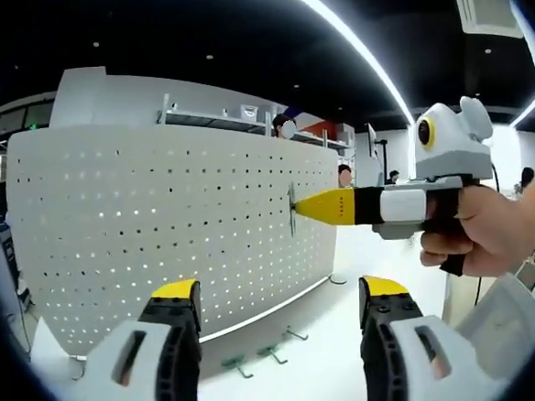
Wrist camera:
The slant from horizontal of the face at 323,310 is 0°.
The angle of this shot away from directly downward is 83°.
